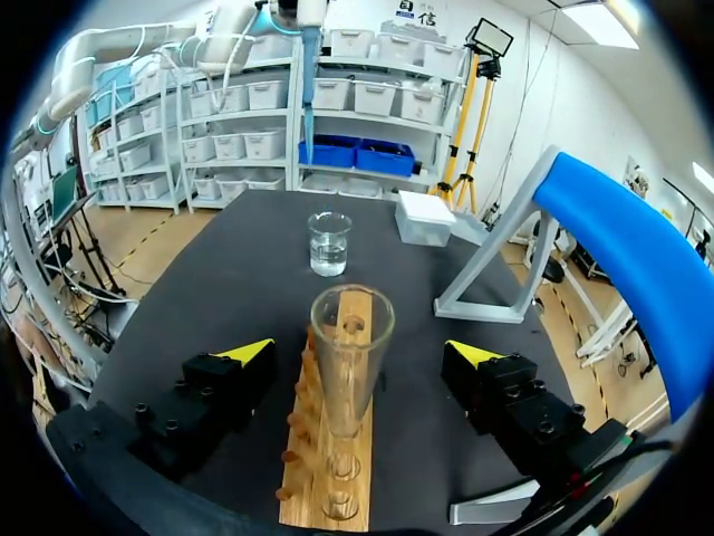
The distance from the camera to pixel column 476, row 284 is 0.396 meters.
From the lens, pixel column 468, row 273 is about 0.282 meters away.
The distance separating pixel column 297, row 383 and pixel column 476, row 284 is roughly 0.344 meters.
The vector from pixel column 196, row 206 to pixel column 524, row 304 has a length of 2.575 meters.
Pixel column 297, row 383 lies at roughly 0.211 meters from the camera.
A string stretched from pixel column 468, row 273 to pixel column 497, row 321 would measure 0.118 meters.
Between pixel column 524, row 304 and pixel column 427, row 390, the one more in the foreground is pixel column 427, row 390.
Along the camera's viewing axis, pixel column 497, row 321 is 0.321 meters out.
